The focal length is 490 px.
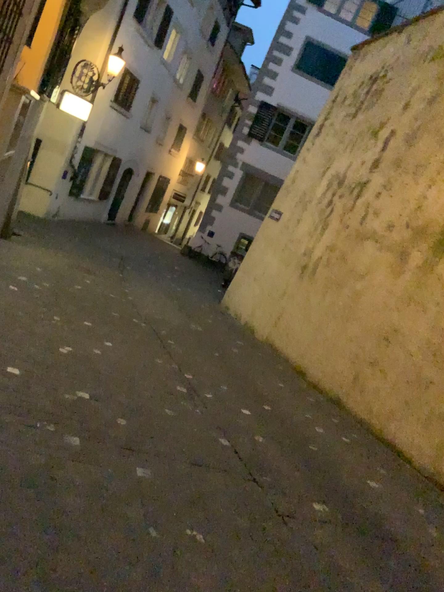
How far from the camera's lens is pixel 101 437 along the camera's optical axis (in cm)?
304

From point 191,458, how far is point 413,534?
168cm

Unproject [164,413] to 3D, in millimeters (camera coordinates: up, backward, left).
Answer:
(-999, -3961, 460)

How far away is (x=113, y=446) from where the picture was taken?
9.80ft

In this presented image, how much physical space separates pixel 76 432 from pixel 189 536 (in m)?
0.96

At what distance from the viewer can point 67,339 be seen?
4.67 m

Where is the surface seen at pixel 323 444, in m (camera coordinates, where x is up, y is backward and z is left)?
(-1.51, -4.84, -1.00)

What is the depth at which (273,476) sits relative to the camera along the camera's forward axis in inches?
142

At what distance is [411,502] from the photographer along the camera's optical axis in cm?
417

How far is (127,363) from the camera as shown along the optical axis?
4.89m

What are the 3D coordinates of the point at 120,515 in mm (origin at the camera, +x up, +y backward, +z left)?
(-1060, -2311, 474)

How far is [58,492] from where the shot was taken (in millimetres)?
2262

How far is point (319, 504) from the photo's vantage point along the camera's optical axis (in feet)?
11.2

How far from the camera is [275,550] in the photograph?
2623 mm
